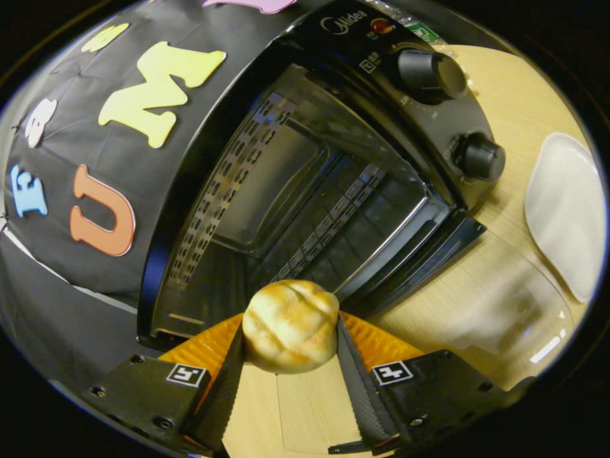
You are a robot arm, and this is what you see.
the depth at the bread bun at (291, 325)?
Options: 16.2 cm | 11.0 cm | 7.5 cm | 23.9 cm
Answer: 11.0 cm
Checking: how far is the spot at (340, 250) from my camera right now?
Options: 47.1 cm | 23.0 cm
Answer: 23.0 cm
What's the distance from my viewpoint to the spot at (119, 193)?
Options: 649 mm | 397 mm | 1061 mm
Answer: 397 mm
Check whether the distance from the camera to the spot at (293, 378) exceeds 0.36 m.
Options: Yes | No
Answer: No
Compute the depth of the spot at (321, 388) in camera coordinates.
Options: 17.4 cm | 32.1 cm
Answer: 17.4 cm
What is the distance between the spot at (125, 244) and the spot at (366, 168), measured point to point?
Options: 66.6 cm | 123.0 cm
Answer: 66.6 cm
